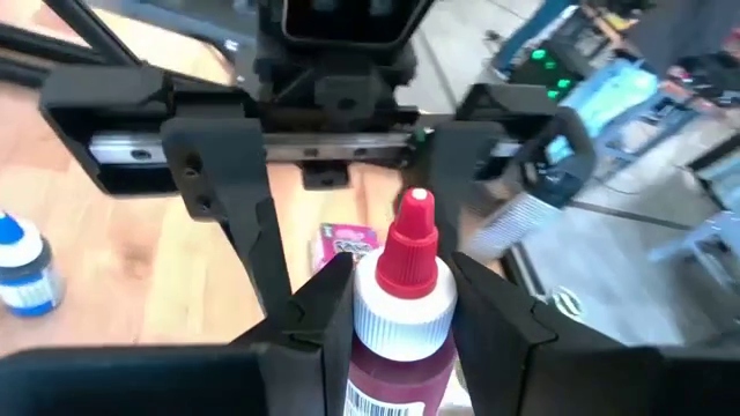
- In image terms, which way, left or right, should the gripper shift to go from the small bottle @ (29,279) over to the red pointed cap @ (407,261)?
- right
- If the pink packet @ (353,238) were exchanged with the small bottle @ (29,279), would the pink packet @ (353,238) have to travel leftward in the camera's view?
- yes
